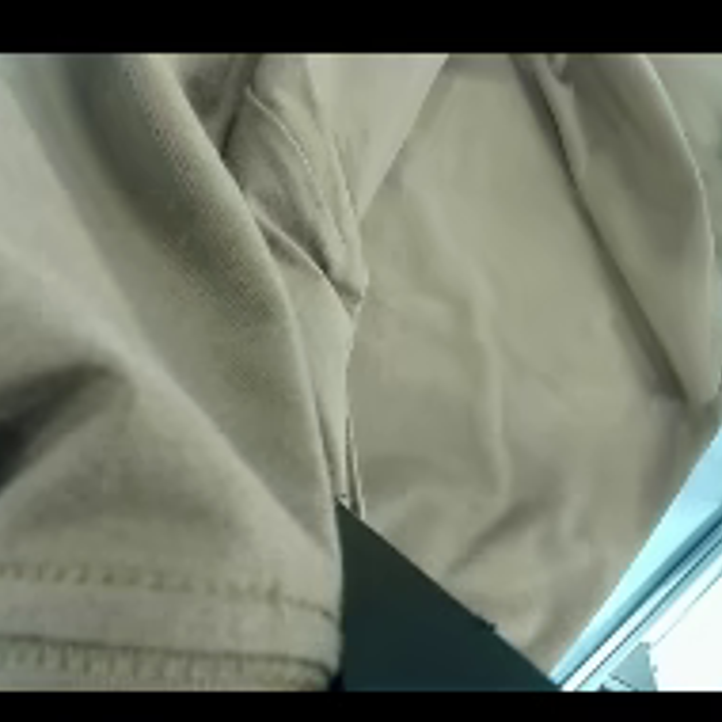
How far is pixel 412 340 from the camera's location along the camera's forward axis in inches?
14.57

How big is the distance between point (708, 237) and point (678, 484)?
12.9cm

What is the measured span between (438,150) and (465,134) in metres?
0.015

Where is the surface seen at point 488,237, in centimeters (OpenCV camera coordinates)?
(5.3, -5.2, 38.6)

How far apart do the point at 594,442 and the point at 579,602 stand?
0.264 ft

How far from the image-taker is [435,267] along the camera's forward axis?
1.217 feet

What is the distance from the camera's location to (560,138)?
1.311ft

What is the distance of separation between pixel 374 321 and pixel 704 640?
1.047ft

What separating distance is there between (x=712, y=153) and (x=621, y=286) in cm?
8.6

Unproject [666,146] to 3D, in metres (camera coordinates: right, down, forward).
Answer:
(0.144, -0.101, 0.441)

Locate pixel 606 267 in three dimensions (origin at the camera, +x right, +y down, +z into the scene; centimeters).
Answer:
(11.4, -4.3, 43.2)

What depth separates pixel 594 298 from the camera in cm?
43.1

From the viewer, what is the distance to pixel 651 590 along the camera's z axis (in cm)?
50.3

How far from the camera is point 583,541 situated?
44.9 centimetres

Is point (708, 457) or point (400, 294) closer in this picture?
point (400, 294)

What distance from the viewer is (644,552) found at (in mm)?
494

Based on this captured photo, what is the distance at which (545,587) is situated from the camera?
17.22 inches

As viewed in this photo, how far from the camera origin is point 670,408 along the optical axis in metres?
0.483

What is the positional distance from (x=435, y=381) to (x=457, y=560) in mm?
85

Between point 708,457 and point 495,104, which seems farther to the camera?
point 708,457
